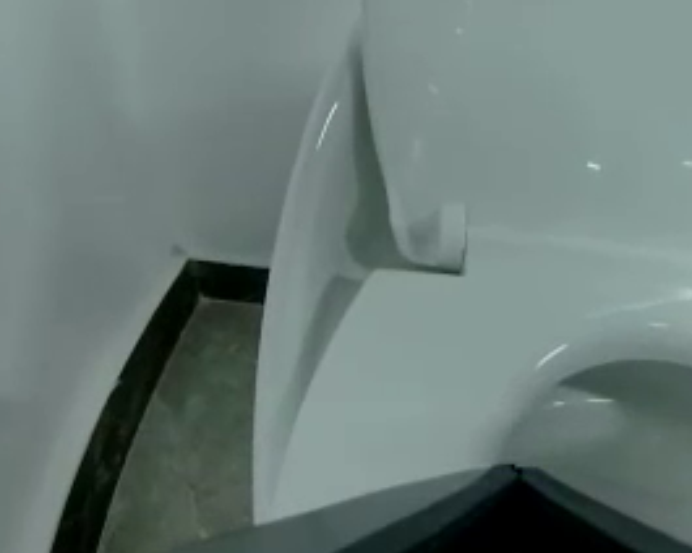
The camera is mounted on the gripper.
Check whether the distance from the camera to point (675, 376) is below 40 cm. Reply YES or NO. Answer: YES
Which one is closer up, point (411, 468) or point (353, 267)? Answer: point (411, 468)
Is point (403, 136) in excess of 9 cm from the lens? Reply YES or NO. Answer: YES
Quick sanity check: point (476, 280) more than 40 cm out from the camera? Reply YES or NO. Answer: NO
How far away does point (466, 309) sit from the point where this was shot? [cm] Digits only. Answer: 19.2
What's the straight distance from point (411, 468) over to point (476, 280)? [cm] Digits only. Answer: 10.5
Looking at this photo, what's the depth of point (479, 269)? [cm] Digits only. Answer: 20.7
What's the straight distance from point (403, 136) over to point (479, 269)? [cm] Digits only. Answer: 8.5
